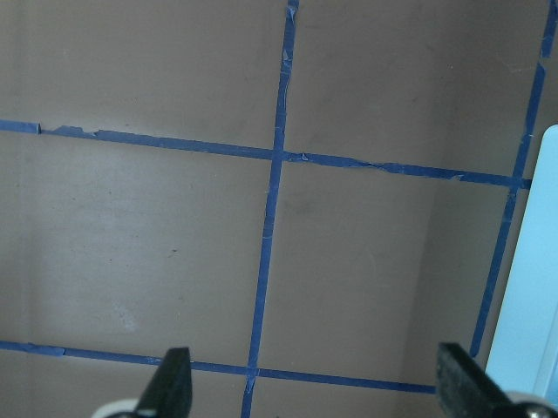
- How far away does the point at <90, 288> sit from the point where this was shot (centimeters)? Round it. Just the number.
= 43
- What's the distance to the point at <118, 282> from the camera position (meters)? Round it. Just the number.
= 0.42
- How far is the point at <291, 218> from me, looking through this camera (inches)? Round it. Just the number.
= 16
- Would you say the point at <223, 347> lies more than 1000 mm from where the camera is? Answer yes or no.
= no
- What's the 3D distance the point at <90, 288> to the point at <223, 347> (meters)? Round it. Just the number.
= 0.15
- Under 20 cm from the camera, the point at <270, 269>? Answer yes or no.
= no
